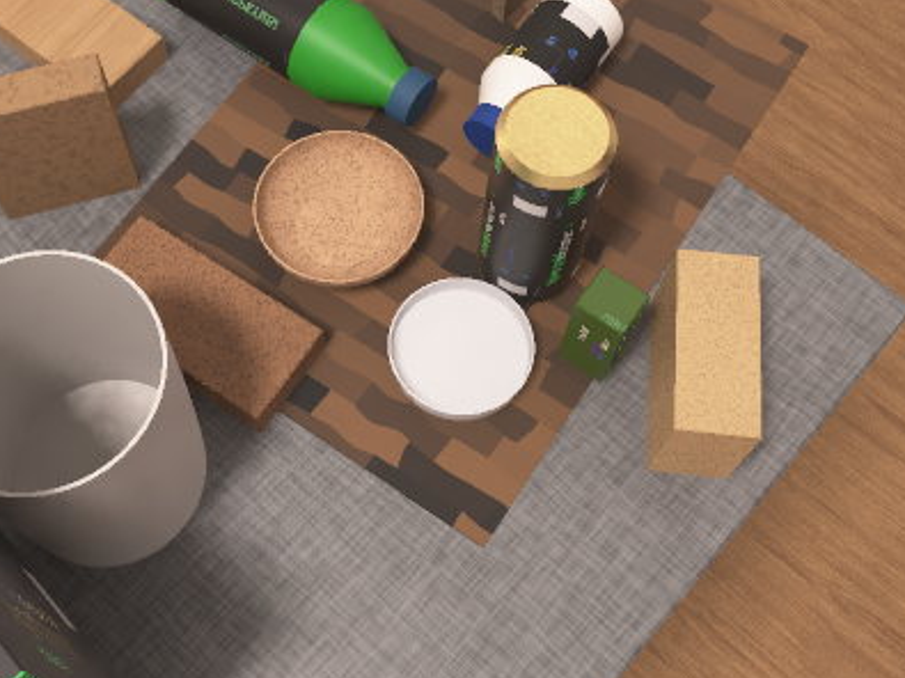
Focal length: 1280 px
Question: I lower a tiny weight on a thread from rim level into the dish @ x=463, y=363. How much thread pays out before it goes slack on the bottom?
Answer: About 0.4 inches.

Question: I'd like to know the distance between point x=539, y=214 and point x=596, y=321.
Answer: About 2.4 inches.

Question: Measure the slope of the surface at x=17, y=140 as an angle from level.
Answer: About 90 deg.

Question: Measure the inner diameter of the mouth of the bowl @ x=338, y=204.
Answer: About 3.4 inches.

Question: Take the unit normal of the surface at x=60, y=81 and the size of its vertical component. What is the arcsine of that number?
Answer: About 90 deg.

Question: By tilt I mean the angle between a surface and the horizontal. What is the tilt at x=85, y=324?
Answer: About 89 deg.

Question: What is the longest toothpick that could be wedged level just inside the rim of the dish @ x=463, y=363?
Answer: About 2.8 inches.

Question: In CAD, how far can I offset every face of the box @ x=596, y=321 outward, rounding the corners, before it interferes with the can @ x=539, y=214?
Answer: About 0.7 inches.

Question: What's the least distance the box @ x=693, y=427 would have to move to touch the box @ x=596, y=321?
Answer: About 0.5 inches.

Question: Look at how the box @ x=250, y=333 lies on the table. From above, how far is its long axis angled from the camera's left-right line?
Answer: About 33 deg.

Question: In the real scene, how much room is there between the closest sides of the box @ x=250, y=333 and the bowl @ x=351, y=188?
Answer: About 0.6 inches.

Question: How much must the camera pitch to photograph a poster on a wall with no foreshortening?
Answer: About 69 deg.

